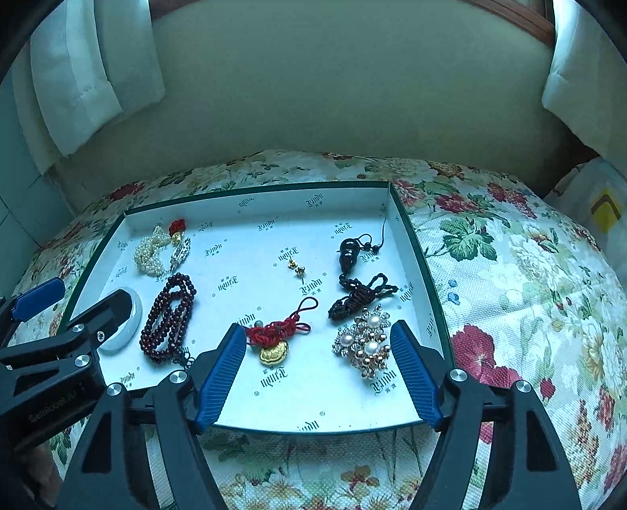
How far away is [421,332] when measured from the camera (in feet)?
0.51

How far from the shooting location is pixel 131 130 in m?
0.38

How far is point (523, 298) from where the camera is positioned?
0.17 m

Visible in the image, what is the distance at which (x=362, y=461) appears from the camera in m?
0.10

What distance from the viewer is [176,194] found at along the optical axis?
13.88 inches

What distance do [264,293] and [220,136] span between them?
0.37 metres

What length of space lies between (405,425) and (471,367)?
3.22 inches

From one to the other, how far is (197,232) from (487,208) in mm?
379

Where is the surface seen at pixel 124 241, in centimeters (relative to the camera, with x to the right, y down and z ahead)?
(-24.5, -2.0, 24.9)

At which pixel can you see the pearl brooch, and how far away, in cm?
(366, 345), 13.9 cm

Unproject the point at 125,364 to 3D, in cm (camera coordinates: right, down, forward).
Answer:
(-16.1, 9.1, 14.8)

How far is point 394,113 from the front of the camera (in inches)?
15.12

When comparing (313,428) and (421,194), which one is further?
(421,194)

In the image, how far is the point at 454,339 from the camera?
0.15m

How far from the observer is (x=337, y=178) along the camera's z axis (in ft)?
1.06

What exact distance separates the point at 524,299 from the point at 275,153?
400 mm

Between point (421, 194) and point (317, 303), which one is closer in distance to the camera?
point (317, 303)

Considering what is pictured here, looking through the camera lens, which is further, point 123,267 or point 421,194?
point 421,194
